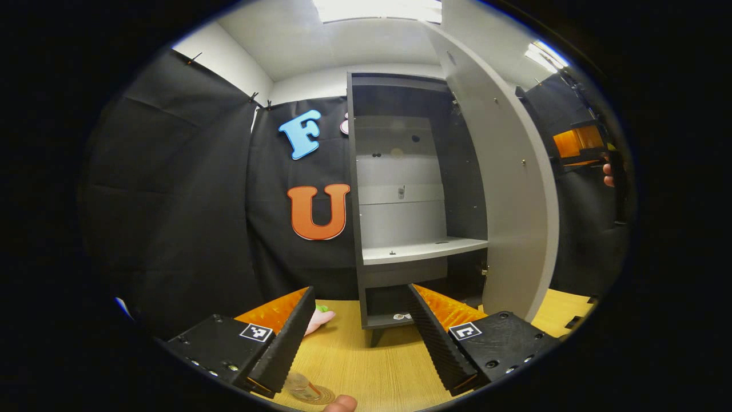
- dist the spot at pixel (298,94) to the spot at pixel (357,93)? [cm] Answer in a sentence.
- Between the spot at pixel (298,94) and the spot at pixel (357,93), the distance is 123.4 centimeters.
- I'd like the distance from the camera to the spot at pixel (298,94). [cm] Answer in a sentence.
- Looking through the camera, the spot at pixel (298,94) is about 128.1 centimeters away.
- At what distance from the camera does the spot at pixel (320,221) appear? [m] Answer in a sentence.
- Looking through the camera, the spot at pixel (320,221) is about 0.799 meters away.
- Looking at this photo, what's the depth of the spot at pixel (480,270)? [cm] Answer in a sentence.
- The spot at pixel (480,270) has a depth from the camera of 40.5 centimeters.
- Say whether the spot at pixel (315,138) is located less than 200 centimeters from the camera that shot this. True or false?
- true
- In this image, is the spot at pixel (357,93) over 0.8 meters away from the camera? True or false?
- false
